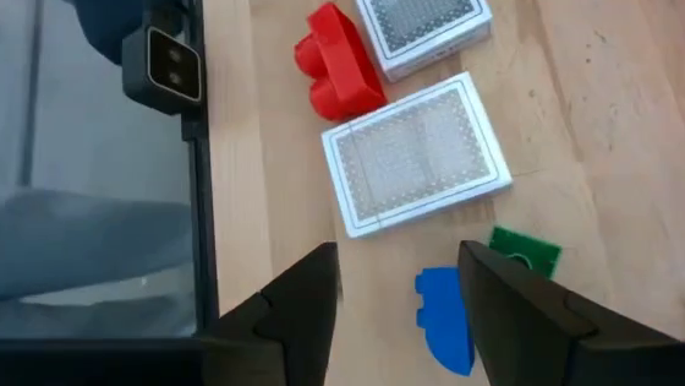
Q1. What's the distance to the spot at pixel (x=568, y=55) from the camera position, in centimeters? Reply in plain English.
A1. The camera is separated from the spot at pixel (x=568, y=55) by 20.4 centimeters.

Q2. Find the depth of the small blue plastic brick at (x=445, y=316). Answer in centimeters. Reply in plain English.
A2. Measured from the camera, the small blue plastic brick at (x=445, y=316) is 17.8 centimeters away.

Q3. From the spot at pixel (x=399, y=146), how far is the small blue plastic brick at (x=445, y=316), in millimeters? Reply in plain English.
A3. The actual distance between the spot at pixel (x=399, y=146) and the small blue plastic brick at (x=445, y=316) is close to 90 millimeters.

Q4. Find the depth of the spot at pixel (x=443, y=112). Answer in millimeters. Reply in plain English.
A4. From where the picture was taken, the spot at pixel (x=443, y=112) is about 207 millimeters away.

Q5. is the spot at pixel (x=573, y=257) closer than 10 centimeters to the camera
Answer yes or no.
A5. no

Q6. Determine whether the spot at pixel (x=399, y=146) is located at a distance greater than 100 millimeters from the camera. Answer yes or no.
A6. yes

